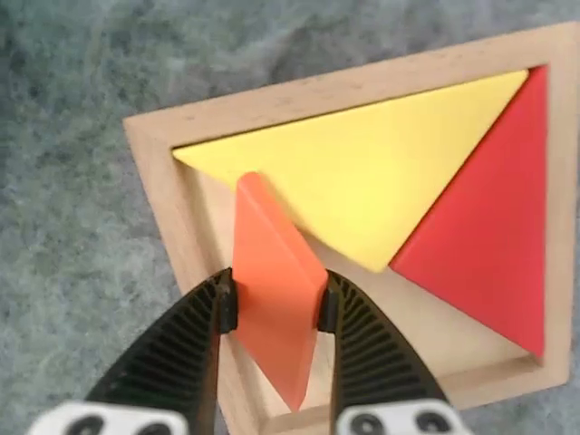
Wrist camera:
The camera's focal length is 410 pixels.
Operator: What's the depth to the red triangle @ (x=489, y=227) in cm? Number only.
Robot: 13.2
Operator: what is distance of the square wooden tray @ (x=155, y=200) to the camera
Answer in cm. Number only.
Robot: 12.0
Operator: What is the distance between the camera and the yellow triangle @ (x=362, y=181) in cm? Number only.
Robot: 12.2
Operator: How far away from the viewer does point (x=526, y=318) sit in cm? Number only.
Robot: 14.5
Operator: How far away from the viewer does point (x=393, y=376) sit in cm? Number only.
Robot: 8.6
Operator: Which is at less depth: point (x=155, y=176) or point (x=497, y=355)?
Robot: point (x=155, y=176)
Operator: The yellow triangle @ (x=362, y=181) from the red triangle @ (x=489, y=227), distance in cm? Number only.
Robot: 4.6
